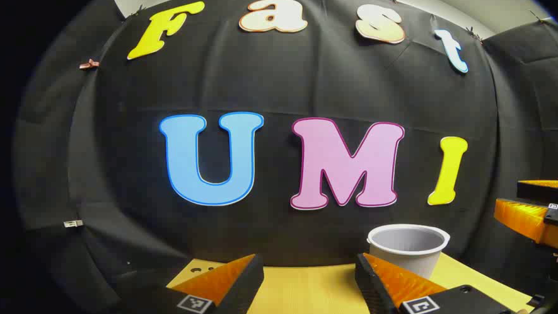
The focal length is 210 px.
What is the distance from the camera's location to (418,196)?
620 mm

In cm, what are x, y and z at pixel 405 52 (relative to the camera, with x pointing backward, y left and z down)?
(-64.2, -52.7, -54.0)

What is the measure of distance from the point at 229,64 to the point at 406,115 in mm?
678

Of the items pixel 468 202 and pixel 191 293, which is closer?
pixel 191 293

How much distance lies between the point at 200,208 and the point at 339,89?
26.27 inches

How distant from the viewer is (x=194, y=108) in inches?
24.93

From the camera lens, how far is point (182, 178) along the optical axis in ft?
2.101

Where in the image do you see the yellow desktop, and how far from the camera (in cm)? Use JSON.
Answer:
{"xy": [308, 313], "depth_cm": 41.2}

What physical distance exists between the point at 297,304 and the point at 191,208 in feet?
1.680

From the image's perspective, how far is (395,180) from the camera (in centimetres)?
62.9

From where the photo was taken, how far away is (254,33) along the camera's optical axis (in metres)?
0.642

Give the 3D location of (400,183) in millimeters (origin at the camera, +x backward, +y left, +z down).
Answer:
(-627, -437, 105)

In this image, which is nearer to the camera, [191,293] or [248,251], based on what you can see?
[191,293]

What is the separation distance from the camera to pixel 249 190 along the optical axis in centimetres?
63.6

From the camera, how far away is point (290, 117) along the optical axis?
0.633 m

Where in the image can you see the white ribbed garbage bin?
(408, 247)

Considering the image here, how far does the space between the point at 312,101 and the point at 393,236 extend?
23.27 inches

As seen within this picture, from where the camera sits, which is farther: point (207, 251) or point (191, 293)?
point (207, 251)

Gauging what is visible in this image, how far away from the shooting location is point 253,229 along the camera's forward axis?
2.145ft
